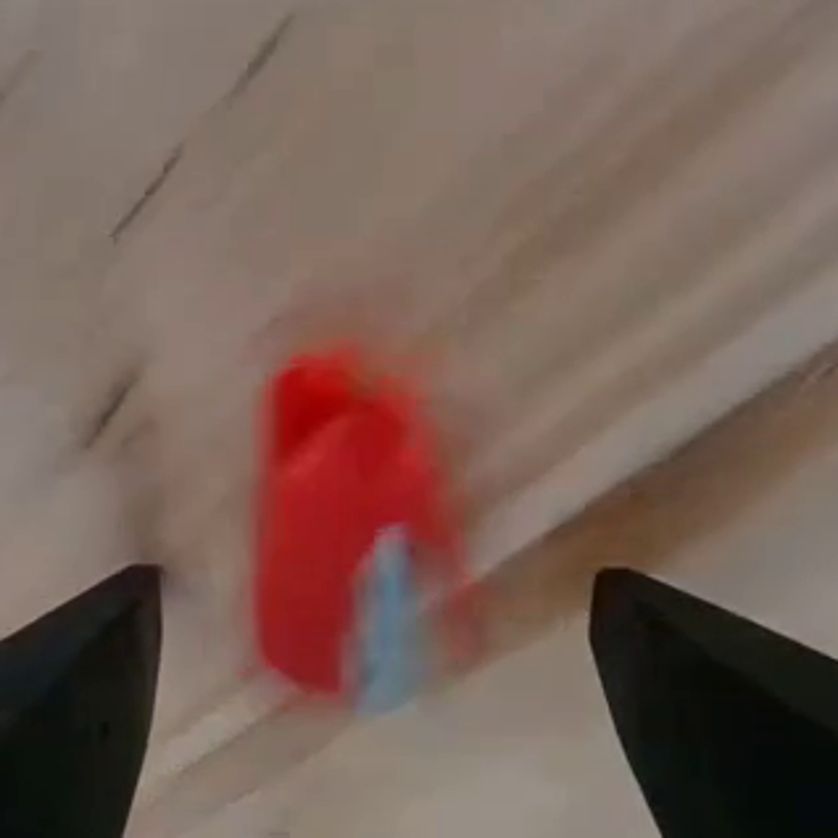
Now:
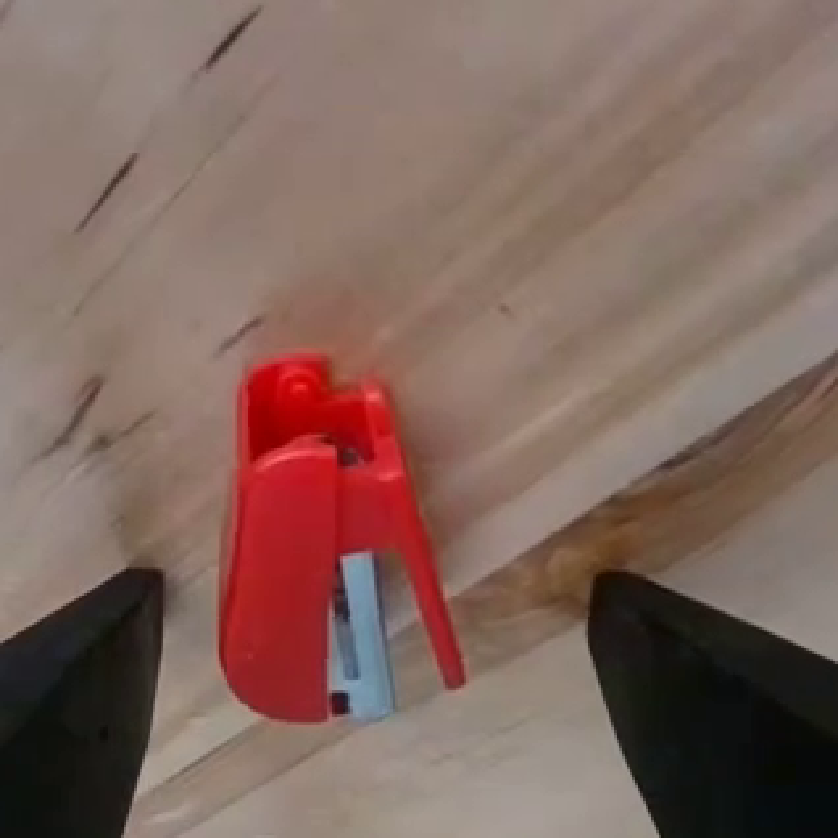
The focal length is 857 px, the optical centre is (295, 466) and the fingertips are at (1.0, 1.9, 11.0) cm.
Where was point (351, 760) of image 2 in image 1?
[362, 751]
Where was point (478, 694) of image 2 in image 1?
[485, 683]
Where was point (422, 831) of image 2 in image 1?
[429, 820]
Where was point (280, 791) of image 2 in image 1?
[292, 782]
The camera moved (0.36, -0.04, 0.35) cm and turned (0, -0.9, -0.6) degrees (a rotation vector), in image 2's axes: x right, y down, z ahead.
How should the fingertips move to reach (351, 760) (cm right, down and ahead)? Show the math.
In image 1: (362, 751)
Lens distortion: small
With the camera's turn undone = (362, 751) rotated by (0, 0.9, 0.6) degrees = (373, 752)
Parallax in x = 373 - 351 = 22 px
Pixels from centre = 373 - 295 = 78 px
Depth = (focal length * move right - pixels from centre * move ahead) / parallax = (857 * 0.36 - 78 * 0.35) / 22 = (308.52 - 27.3) / 22 = 281.22 / 22 = 12.8 cm
Right of the camera = (x - centre x) * depth / focal length = (351 - 295) * 12.8 / 857 = 0.8 cm
Down from the camera = (y - centre y) * depth / focal length = (760 - 466) * 12.8 / 857 = 4.4 cm
From the fingertips = (right, down, depth) - fingertips = (0.8, 4.4, 12.8) - (1.0, 1.9, 11.0) = (-0.2, 2.5, 1.8) cm
Between the fingers? no
